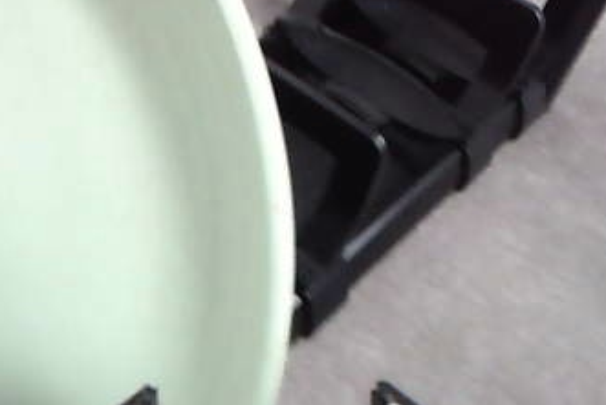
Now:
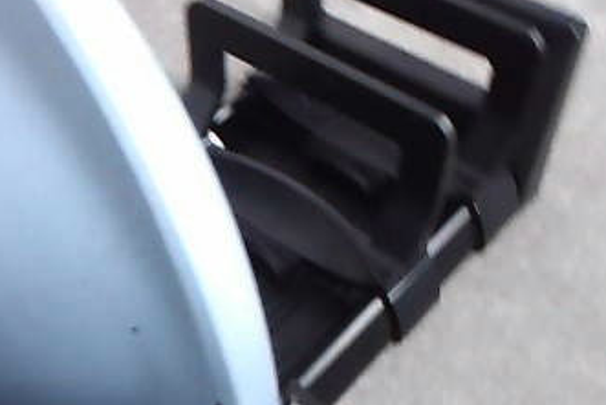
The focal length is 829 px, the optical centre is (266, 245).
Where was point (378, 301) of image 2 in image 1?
[456, 150]
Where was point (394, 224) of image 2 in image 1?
[478, 94]
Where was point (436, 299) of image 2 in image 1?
[487, 164]
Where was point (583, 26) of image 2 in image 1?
out of view
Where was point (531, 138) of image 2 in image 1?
[566, 53]
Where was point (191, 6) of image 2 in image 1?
out of view
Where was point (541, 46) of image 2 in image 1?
out of view
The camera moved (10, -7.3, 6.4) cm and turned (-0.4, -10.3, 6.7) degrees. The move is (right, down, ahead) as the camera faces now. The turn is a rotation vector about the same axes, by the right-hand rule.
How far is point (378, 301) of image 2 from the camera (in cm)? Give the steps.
Same point in image 1: (456, 150)
Lens distortion: small
With the camera's turn undone = (456, 150) rotated by (0.4, 10.3, -6.7) degrees = (607, 106)
Shift in x = 607 − 378 = 229 px
Pixels from centre = 607 − 266 = 341 px
Depth = (focal length × move right − pixels from centre × move ahead) / shift = (829 × 10 − 341 × 6.4) / 229 = (8290 − 2182.4) / 229 = 6107.6 / 229 = 26.7 cm
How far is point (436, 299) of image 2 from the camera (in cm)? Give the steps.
Same point in image 1: (487, 164)
Lens distortion: small
With the camera's turn undone = (487, 164) rotated by (0.4, 10.3, -6.7) degrees = (644, 116)
Shift in x = 644 − 436 = 208 px
Pixels from centre = 644 − 266 = 378 px
Depth = (focal length × move right − pixels from centre × move ahead) / shift = (829 × 10 − 378 × 6.4) / 208 = (8290 − 2419.2) / 208 = 5870.8 / 208 = 28.2 cm
